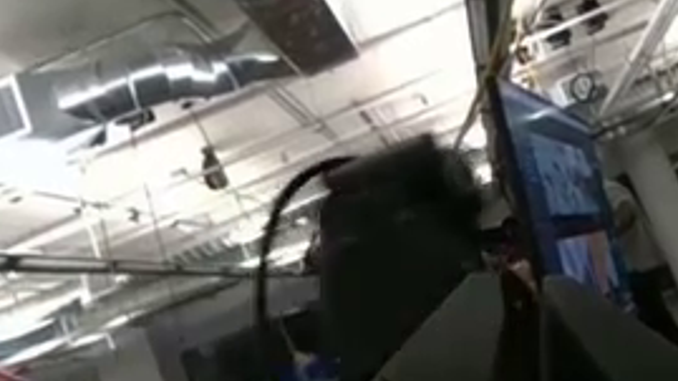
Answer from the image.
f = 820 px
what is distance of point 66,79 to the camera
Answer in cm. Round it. The range from the camera to point 66,79 is 317 cm.
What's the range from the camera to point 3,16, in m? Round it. Point 3,16 has a depth from the camera of 3.01 m.
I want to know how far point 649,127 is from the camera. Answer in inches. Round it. The camera is separated from point 649,127 by 160 in.
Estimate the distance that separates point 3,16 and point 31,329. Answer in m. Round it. The actual distance between point 3,16 and point 31,329 is close to 2.03 m.
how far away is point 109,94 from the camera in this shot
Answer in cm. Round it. The camera is separated from point 109,94 by 319 cm.
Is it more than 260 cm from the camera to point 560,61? yes
